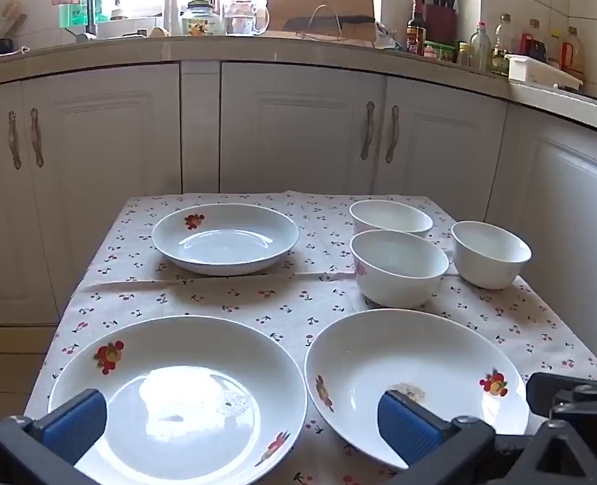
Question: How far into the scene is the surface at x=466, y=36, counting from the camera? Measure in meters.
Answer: 1.217

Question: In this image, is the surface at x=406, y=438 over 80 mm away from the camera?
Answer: Yes.

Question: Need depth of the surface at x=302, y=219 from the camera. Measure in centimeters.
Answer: 63.5

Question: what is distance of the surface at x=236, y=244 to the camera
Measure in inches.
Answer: 21.2

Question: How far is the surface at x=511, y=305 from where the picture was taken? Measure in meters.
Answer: 0.457

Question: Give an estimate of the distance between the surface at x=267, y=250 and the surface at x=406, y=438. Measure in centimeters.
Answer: 43.1

